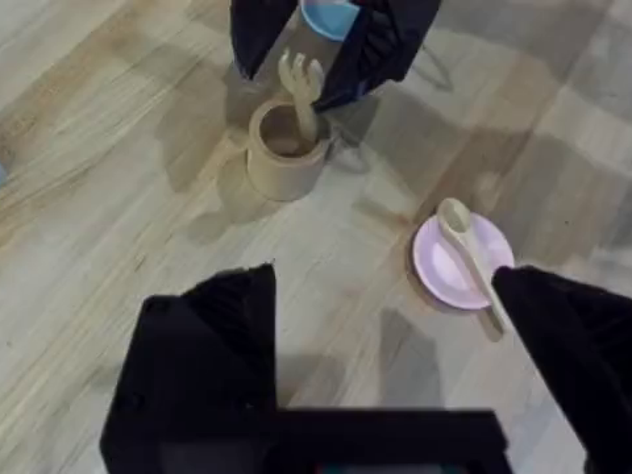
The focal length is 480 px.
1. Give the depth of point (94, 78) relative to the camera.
15.4 inches
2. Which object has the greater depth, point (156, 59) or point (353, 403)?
point (156, 59)
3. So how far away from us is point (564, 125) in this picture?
17.9 inches
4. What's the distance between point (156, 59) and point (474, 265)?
12.4 inches
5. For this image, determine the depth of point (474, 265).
14.8 inches
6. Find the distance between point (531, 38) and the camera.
19.1 inches
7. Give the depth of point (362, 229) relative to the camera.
15.2 inches
